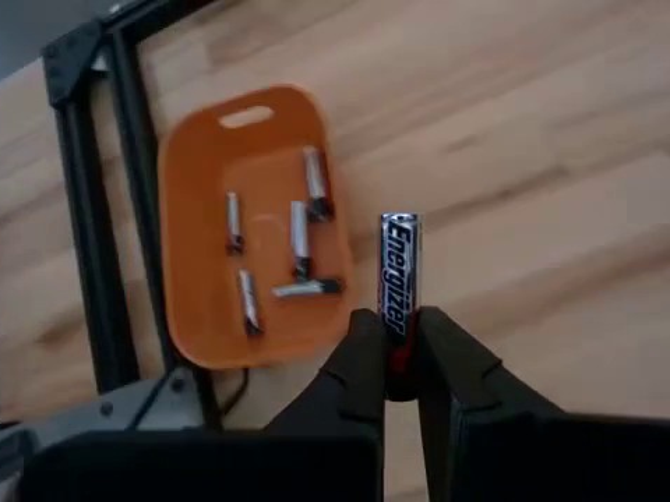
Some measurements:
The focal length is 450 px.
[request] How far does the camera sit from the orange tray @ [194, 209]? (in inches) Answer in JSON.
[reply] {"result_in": 11.7}
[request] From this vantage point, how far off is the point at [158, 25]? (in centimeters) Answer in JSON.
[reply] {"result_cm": 37.8}
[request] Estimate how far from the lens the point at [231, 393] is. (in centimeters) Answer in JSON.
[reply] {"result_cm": 30.0}
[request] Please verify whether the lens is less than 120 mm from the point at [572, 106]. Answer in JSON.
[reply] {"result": false}
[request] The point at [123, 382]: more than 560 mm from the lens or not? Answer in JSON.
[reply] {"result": false}
